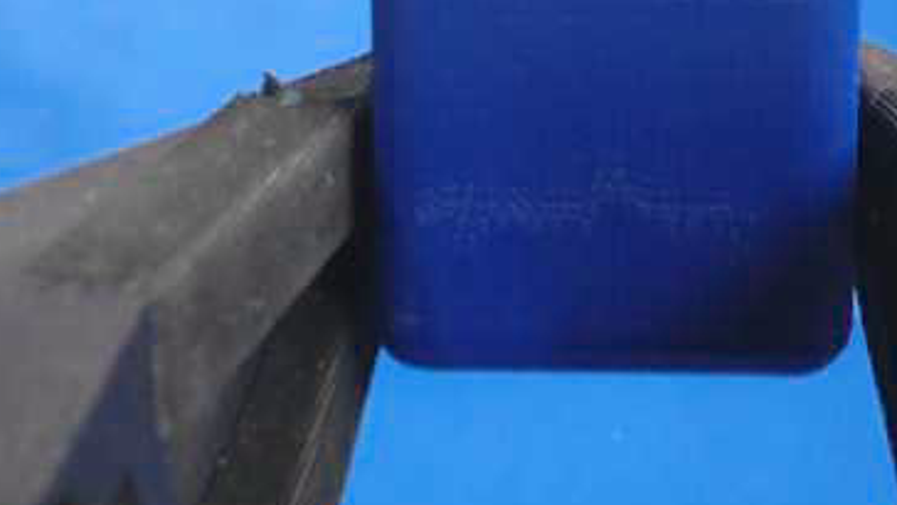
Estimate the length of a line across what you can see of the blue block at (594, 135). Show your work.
Physical span ≈ 4.2 cm
Endpoints: (373, 135), (856, 135)
Span in the image = 856 - 373 = 483 px
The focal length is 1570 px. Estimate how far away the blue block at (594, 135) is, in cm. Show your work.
Distance from the camera = focal length × physical span / span in the image = 1570 × 4.2 / 483 = 13.7 cm
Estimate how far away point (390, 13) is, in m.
0.14
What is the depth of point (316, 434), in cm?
13.4
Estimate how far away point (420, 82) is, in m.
0.14
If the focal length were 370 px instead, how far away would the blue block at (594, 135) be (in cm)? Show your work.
Distance from the camera = focal length × physical span / span in the image = 370 × 4.2 / 483 = 3.2 cm
